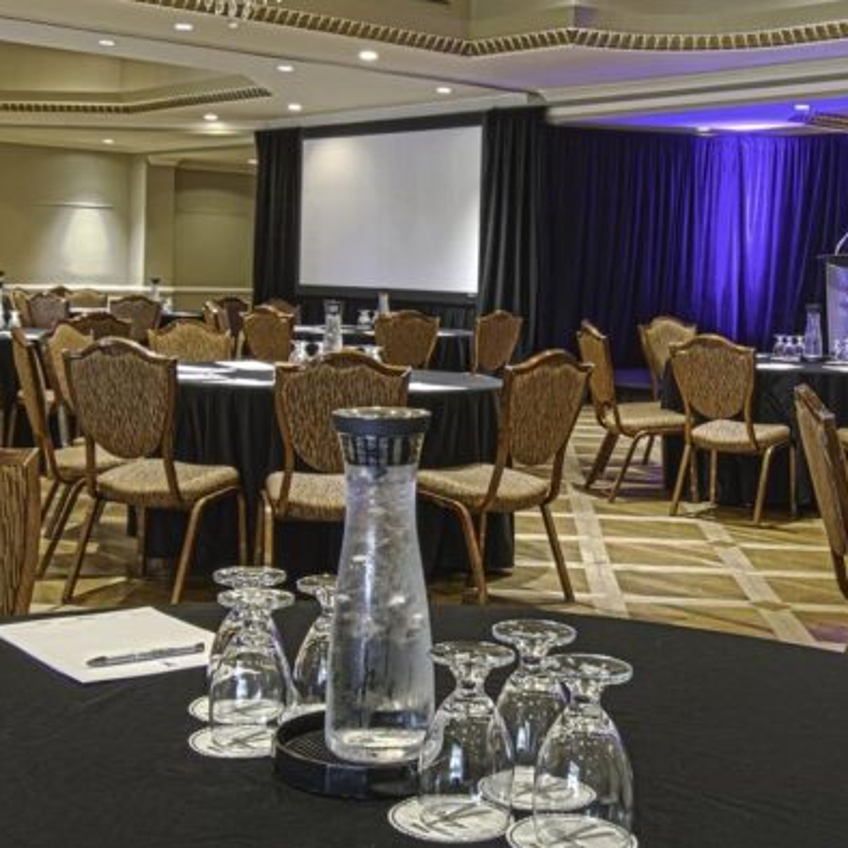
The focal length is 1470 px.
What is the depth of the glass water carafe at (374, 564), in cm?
120.0
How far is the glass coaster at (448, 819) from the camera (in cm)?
118.0
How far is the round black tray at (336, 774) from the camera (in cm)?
123.4
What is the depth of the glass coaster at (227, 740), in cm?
137.2
